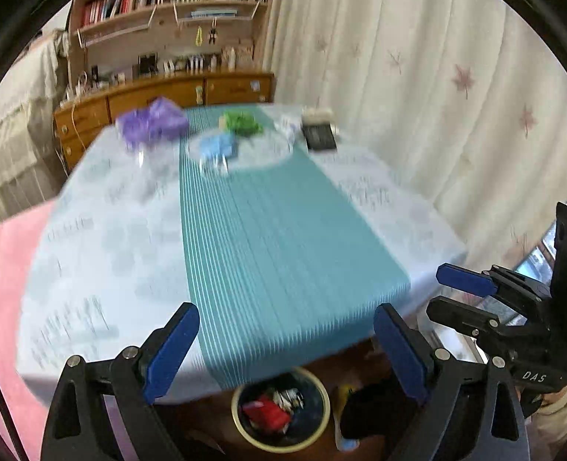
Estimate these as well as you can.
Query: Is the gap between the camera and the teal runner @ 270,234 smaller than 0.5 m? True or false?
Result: True
